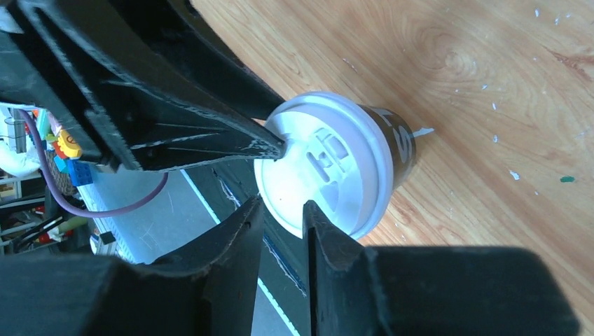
Q: Report fingertip-to-smooth white plastic lid at pixel (x=333, y=171) range.
A: 1.2 inches
